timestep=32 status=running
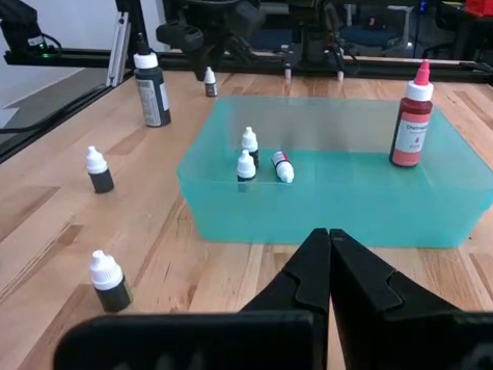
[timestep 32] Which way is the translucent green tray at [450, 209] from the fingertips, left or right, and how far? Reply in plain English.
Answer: Close to 108 mm right.
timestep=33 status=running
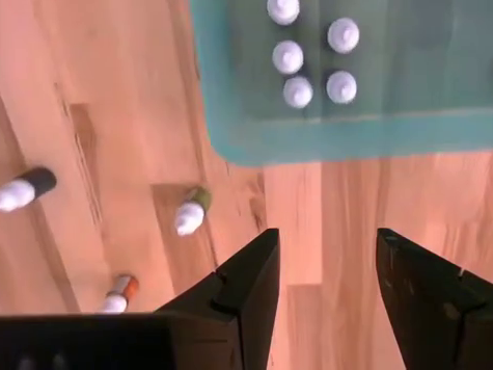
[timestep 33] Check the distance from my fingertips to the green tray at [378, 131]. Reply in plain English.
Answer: About 158 mm from the green tray at [378, 131].
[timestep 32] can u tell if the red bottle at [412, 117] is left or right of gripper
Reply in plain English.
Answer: Pretty sure it's right.
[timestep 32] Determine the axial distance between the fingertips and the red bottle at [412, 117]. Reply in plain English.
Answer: 272 mm more.
